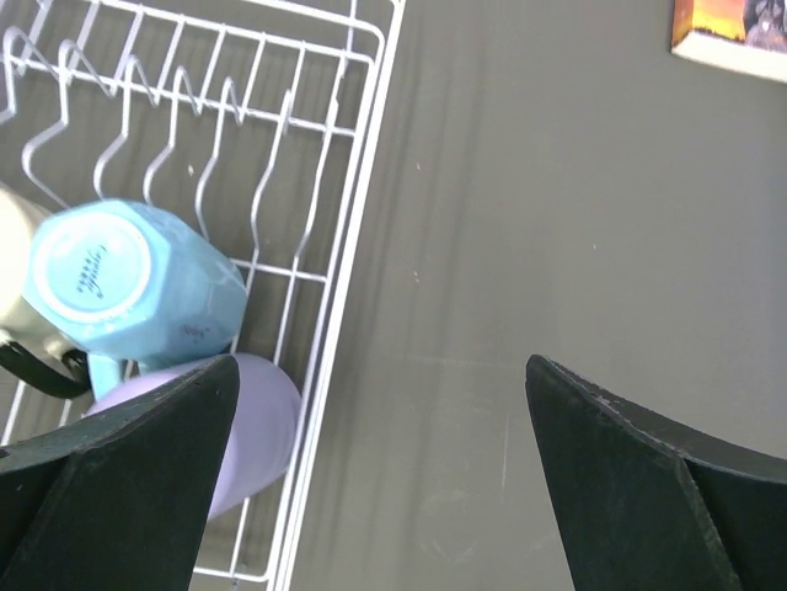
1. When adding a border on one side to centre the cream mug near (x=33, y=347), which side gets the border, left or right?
Left.
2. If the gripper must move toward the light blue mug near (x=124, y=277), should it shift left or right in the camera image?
Left.
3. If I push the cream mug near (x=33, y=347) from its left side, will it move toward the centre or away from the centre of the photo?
Toward the centre.
